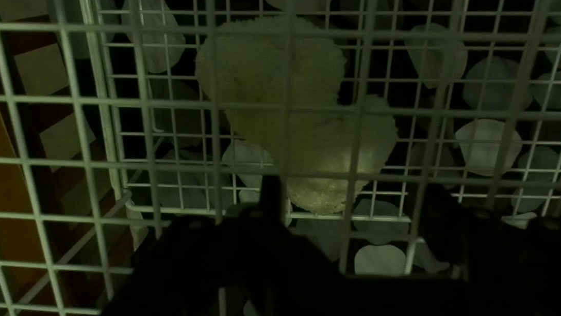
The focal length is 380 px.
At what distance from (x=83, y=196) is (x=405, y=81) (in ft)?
1.60

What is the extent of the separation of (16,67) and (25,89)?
0.091 ft

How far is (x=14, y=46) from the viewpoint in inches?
17.22

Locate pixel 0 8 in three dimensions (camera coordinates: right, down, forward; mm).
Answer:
(-318, -170, 422)

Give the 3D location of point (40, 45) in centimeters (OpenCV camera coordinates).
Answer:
(-30.9, -14.5, 47.9)

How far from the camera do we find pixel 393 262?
0.59 meters

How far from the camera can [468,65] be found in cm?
46.7

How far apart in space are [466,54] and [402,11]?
0.10 m

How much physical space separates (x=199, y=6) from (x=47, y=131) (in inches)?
10.25

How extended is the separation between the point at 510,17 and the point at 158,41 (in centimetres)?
42.0

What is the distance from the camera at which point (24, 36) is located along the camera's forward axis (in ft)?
1.49

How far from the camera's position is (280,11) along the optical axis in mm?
453

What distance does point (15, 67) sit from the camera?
1.437 ft

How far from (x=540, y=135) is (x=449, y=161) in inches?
4.56

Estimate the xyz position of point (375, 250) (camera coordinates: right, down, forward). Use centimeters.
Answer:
(14.5, 14.2, 58.8)

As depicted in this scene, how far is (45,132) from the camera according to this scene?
0.49 metres

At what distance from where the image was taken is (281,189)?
150mm

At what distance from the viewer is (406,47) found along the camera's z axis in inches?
16.61
